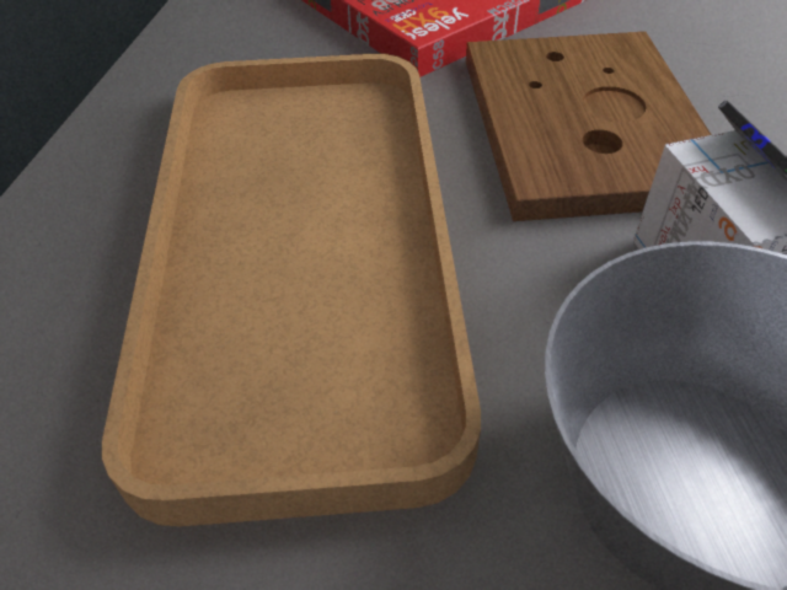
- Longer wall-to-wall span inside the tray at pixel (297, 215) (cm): 26.8
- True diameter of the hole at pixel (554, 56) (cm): 1.1
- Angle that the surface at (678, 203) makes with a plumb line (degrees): 0
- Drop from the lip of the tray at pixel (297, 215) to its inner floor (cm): 1.6
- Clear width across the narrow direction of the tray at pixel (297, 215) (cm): 12.8
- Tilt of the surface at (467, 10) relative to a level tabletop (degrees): 0
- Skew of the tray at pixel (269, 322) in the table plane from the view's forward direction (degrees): 4
